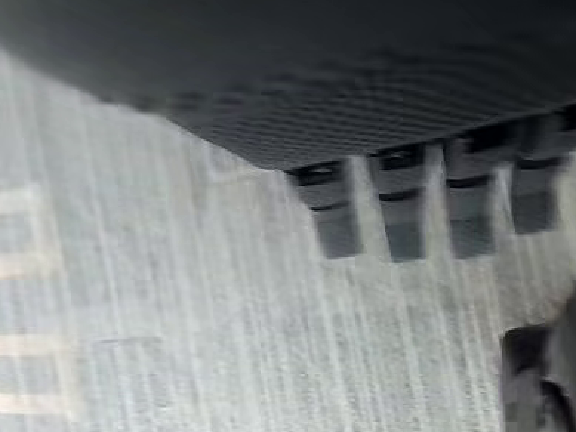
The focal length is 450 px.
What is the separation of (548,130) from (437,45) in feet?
0.222

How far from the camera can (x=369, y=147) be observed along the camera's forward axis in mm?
98

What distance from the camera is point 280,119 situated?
0.084 meters

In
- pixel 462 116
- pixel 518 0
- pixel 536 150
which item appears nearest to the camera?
pixel 518 0

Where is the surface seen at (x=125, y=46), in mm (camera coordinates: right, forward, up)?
(-21, 60, 22)

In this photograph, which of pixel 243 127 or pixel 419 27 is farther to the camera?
pixel 243 127

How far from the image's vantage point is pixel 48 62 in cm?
6.5

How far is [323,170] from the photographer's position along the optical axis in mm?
128

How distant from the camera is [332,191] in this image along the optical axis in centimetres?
13.5

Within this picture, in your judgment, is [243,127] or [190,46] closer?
[190,46]

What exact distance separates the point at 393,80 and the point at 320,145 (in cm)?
2.9

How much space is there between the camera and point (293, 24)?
5.5 centimetres

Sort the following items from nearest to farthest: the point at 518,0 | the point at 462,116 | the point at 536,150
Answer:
the point at 518,0
the point at 462,116
the point at 536,150

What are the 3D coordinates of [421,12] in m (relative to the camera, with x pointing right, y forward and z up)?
(0.017, 0.053, 0.026)

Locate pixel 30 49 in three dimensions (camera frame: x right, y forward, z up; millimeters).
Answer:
(-35, 63, 23)

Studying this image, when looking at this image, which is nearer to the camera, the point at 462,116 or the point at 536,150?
the point at 462,116

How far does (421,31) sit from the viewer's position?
0.189ft

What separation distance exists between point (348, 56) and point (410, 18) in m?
0.012

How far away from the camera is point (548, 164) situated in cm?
13.0

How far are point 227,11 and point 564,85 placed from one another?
0.193ft

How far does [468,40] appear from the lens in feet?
0.194
